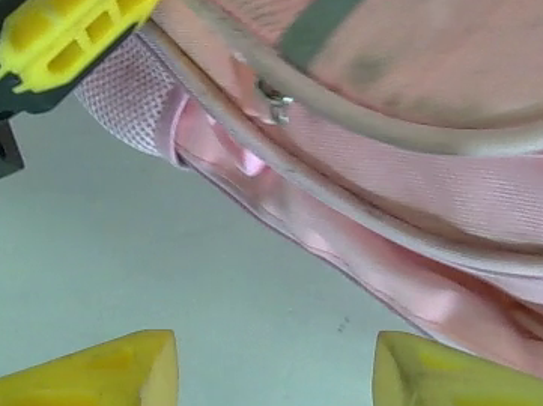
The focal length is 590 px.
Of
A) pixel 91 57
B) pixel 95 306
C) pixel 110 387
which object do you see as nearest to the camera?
pixel 110 387

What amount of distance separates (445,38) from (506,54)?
1.2 centimetres

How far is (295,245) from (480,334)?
0.12 meters

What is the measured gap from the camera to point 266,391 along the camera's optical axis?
0.876 feet

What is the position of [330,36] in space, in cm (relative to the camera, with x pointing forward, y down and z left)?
(12.6, -3.6, -1.3)

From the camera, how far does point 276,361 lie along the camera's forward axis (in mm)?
266

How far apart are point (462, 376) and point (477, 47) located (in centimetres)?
6.4

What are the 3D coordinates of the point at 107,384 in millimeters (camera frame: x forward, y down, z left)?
(75, 22, 20)

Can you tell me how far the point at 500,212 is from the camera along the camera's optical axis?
0.416ft

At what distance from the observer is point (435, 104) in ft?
0.39

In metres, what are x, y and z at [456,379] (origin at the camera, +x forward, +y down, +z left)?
(0.076, 0.022, -0.023)

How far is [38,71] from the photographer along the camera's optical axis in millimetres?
140

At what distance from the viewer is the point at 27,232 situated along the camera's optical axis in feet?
1.17

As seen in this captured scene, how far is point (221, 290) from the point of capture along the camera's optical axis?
0.28 m

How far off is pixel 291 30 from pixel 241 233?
0.16 metres

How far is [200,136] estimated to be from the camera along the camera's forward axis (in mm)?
217

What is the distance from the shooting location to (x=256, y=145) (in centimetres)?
16.2

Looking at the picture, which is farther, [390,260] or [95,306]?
[95,306]

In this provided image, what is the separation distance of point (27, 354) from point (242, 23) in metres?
0.28

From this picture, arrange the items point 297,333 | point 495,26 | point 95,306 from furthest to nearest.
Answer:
point 95,306
point 297,333
point 495,26

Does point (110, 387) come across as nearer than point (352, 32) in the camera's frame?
Yes

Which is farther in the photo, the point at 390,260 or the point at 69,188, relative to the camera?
the point at 69,188

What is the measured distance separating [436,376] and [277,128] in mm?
92
